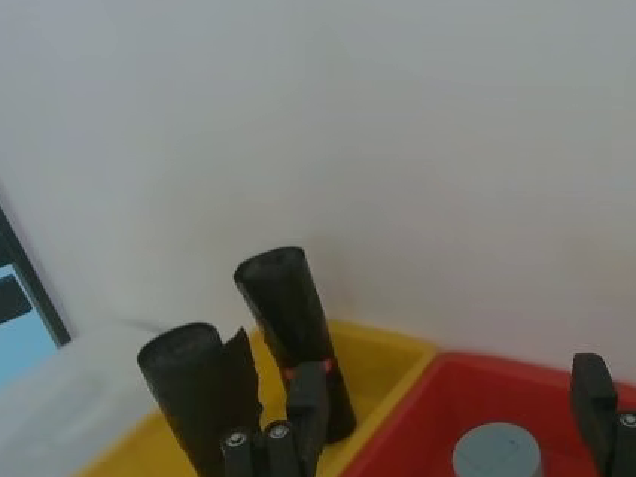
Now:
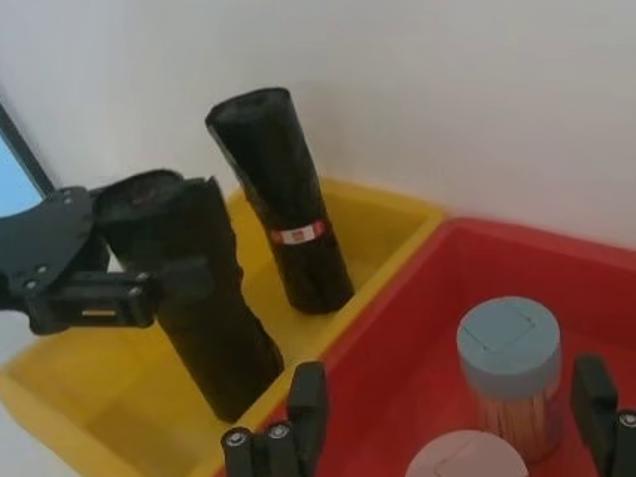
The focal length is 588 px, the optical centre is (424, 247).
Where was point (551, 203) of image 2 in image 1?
[528, 338]
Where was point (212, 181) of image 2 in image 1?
[241, 330]
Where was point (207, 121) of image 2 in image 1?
[236, 277]
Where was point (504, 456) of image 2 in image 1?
out of view
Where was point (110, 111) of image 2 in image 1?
[134, 262]
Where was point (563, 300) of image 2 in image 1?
[544, 423]
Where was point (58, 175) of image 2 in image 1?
[73, 318]
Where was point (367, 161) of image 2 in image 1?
[367, 305]
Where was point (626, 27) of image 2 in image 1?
[573, 203]
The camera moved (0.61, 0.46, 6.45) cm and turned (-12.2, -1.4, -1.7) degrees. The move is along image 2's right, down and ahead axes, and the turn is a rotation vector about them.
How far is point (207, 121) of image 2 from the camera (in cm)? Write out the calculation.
Same point in image 1: (236, 277)
Lens distortion: small
Without the rotation = (236, 277) rotated by (12.2, 1.4, 1.7) degrees = (251, 146)
Disparity in x = 251 - 207 = 44 px
Pixels from centre = 251 - 424 = -173 px
Depth = (focal length · move right - pixels from centre · move ahead) / disparity = (588 · 0.61 - (-173) · 6.45) / 44 = (358.68 - (-1115.85)) / 44 = 1474.53 / 44 = 33.5 cm
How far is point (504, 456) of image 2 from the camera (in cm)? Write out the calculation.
Same point in image 1: out of view, so can't triangulate
Estimated depth ≈ 23.4 cm
